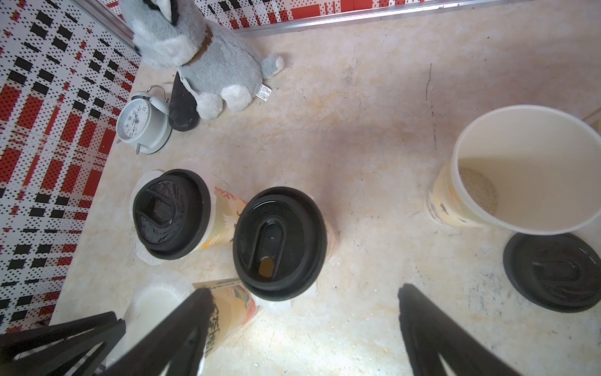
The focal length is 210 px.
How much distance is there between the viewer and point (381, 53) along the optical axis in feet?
1.290

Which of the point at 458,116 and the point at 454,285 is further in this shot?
the point at 458,116

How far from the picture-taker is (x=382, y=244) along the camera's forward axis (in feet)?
1.048

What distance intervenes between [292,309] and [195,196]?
0.231 metres

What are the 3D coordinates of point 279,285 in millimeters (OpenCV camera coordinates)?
(-18, 73, 162)

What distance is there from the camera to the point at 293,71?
443 millimetres

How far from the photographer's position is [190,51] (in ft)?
1.099

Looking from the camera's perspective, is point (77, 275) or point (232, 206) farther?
point (77, 275)

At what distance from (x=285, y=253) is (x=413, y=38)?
425 millimetres

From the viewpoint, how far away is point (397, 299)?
29.8cm

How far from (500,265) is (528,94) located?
23.7cm

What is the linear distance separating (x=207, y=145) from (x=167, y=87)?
22.3 cm

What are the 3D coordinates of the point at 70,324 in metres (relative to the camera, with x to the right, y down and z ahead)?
(-0.211, 0.118, 0.191)

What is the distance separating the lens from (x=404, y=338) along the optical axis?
3.57 inches

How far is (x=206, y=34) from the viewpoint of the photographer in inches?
13.81

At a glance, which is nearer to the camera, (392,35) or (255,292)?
(255,292)

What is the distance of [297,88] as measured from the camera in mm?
430
